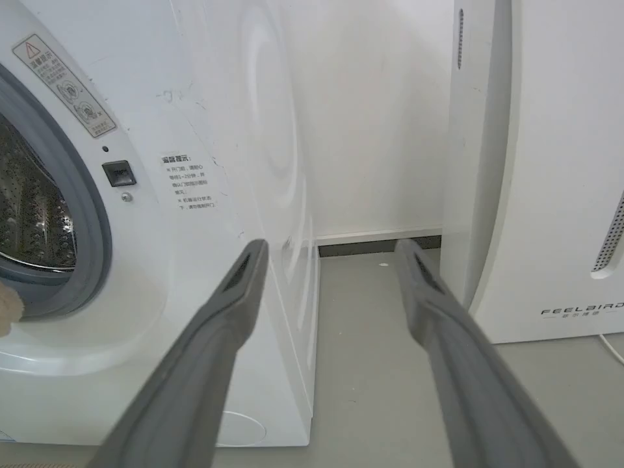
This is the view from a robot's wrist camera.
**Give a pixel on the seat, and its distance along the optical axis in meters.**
I can't see the seat here.

**Where in the image do you see the washing machine, and how far from the camera (in meters)?**
(205, 195), 0.266 m

